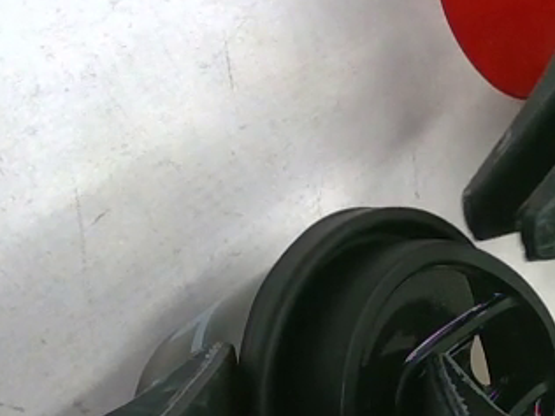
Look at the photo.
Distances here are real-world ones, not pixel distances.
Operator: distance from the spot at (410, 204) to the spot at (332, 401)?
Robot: about 189 mm
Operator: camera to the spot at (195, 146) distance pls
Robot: about 248 mm
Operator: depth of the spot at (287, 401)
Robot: about 130 mm
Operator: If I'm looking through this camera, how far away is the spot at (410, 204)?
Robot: about 302 mm
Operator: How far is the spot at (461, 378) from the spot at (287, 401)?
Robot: about 34 mm
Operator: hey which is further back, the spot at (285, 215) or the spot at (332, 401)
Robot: the spot at (285, 215)
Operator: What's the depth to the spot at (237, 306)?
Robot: about 169 mm
